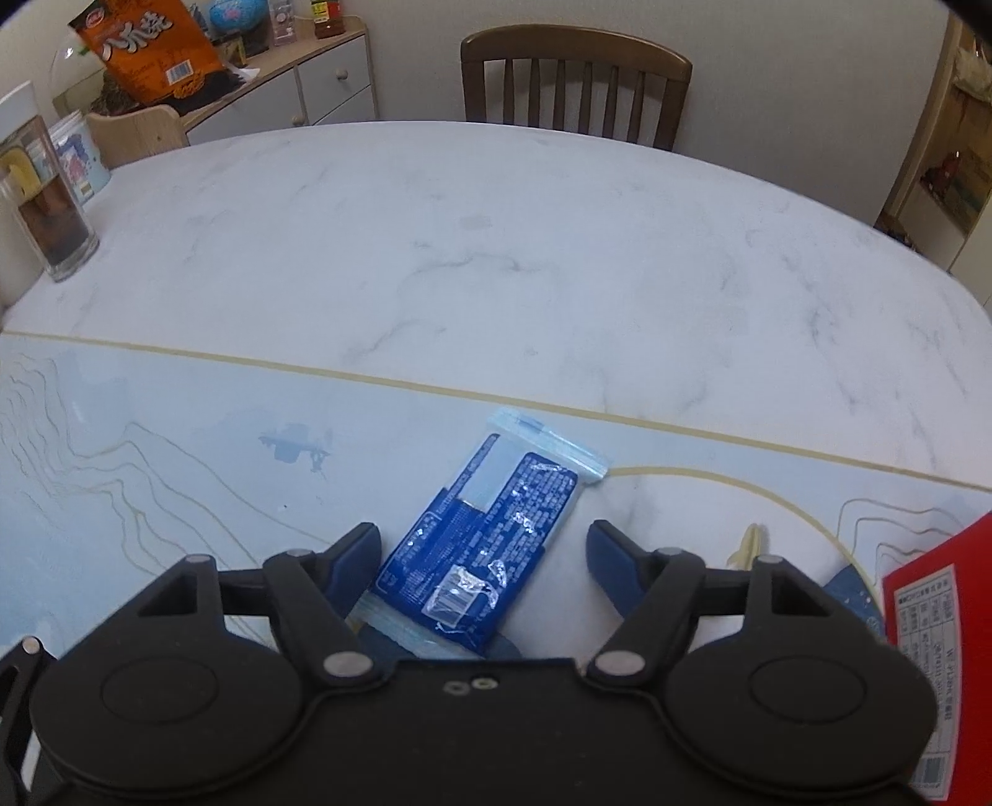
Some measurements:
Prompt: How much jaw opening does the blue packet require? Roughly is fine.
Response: Probably around 4 cm.

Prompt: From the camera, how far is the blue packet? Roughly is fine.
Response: About 14 cm from the camera.

